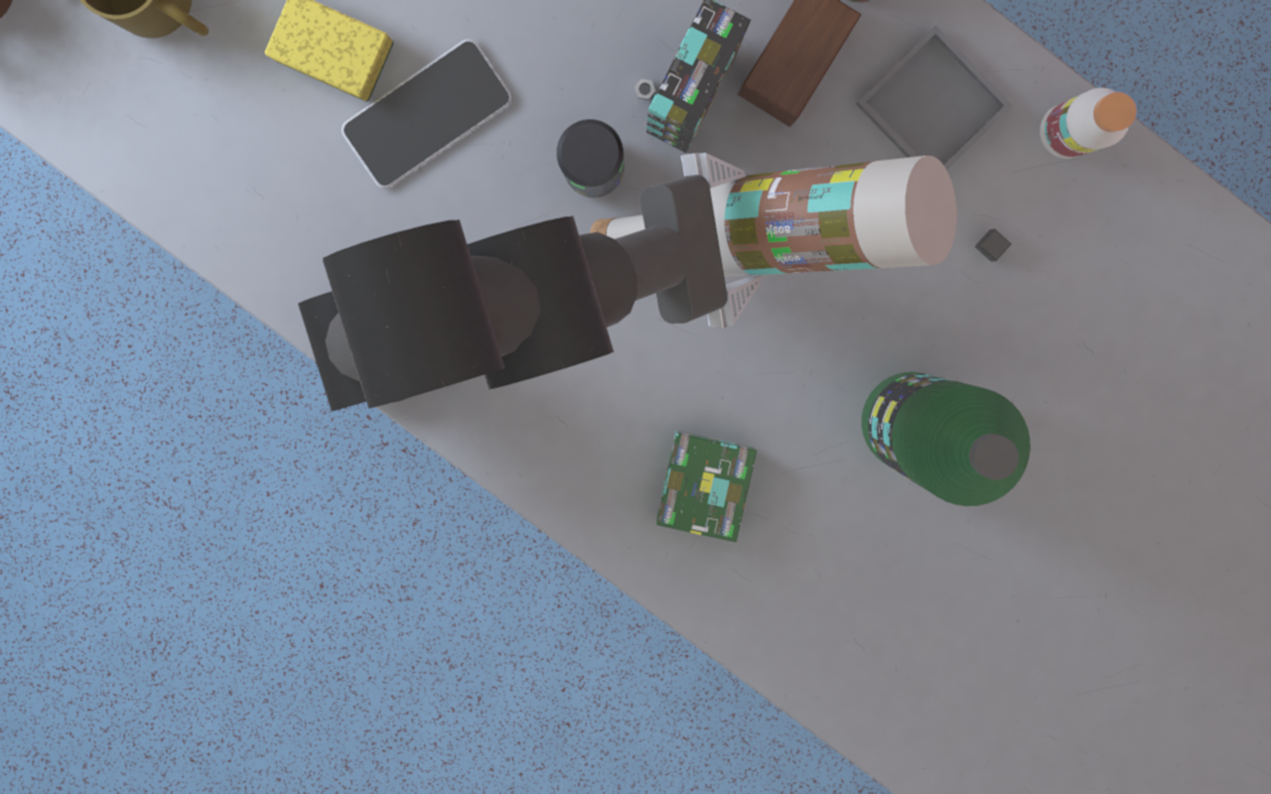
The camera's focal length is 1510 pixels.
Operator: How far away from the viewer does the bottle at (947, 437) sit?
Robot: Approx. 1.06 m
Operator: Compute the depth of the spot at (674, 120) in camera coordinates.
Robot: Approx. 1.15 m
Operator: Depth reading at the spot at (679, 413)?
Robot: Approx. 1.33 m
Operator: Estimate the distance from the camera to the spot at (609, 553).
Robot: Approx. 1.34 m
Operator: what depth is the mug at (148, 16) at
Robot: Approx. 1.24 m
